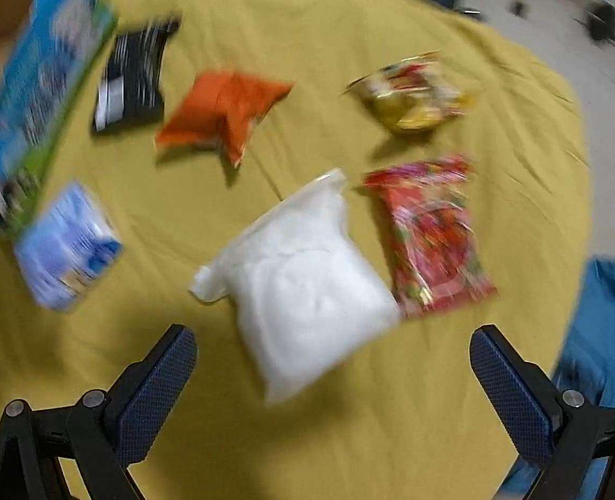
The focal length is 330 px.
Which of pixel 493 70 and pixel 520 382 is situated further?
pixel 493 70

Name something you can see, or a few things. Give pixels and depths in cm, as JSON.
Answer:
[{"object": "red packet", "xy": [428, 234], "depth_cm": 23.7}, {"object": "white bag", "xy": [303, 277], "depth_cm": 19.8}]

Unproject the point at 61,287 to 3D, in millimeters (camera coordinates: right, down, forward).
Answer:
(-211, 34, 224)

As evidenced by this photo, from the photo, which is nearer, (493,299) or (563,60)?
(493,299)

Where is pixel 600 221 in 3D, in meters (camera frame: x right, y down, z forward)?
(1.199, -0.102, 0.950)

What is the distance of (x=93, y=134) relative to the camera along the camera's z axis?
0.248 meters

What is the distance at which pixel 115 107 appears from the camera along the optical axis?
0.241m

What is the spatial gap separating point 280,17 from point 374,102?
134 mm

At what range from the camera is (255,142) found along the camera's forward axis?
24.9cm

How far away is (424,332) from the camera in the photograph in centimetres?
23.6

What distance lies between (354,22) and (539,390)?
31.8 cm

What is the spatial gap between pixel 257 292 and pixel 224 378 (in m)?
0.086

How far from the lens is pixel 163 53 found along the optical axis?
25.9cm

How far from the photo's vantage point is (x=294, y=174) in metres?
0.247

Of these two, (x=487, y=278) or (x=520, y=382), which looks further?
(x=487, y=278)

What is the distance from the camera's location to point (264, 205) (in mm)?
246

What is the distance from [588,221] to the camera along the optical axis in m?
0.240

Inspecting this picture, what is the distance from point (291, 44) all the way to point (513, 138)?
0.724ft
